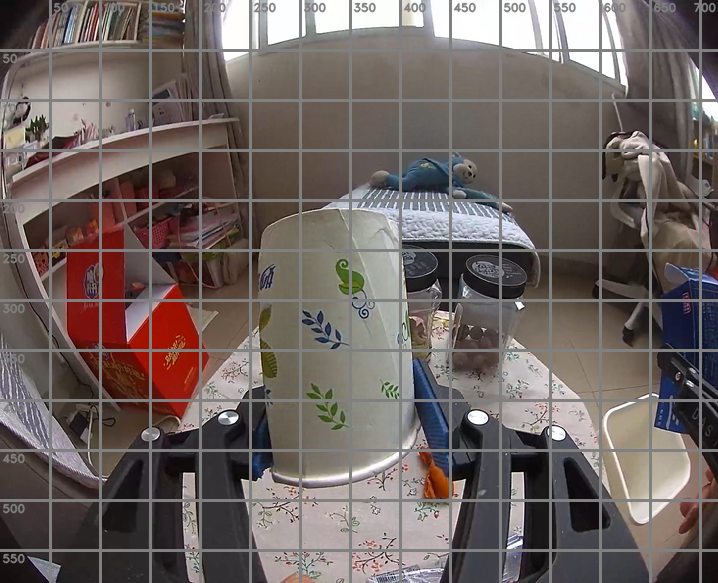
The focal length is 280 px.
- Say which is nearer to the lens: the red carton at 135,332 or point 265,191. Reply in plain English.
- I'd say the red carton at 135,332.
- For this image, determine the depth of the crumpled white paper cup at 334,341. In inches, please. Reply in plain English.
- 3.2 inches or so.
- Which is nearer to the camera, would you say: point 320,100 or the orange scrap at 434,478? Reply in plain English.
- The orange scrap at 434,478.
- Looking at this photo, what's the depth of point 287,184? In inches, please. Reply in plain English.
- That's 47.5 inches.
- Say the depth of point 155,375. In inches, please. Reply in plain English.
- The camera is 20.6 inches from point 155,375.
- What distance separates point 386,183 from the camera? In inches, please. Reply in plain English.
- I'd estimate 33.8 inches.
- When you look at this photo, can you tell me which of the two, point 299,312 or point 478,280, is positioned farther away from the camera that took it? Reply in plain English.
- Point 478,280 is further.
